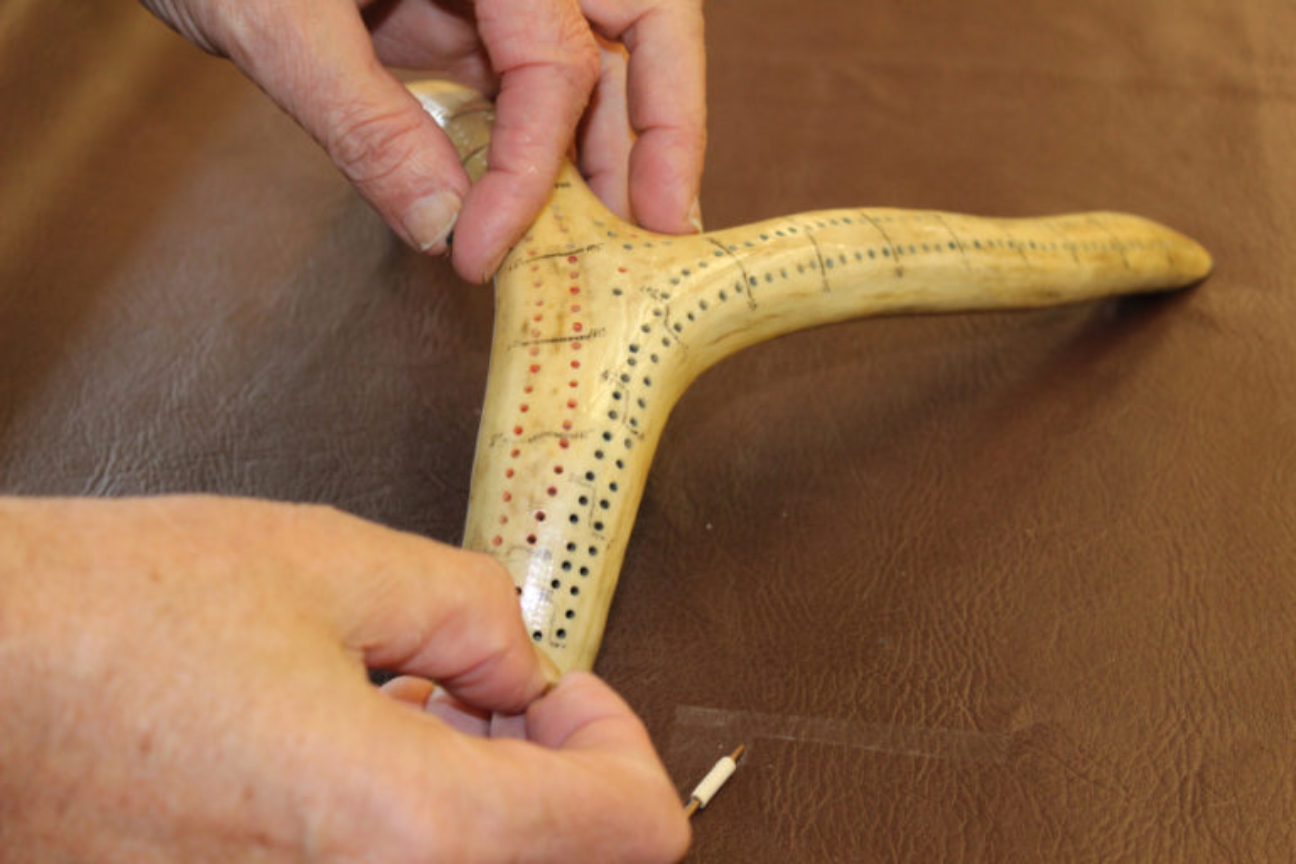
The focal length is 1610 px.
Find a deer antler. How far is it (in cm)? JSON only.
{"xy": [696, 313], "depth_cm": 36.5}
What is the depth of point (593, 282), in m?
0.366
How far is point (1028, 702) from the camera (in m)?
0.354
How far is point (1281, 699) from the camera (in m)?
0.356
